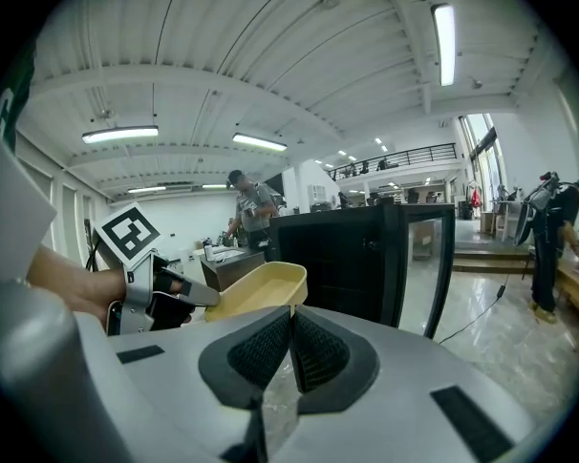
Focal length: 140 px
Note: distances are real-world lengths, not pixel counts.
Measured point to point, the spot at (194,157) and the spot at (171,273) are 4155 mm apart.
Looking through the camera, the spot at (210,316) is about 185 mm away.
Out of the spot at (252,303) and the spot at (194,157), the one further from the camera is the spot at (194,157).
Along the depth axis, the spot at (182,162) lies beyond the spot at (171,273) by 2981 mm.
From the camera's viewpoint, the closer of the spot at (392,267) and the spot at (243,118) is the spot at (392,267).
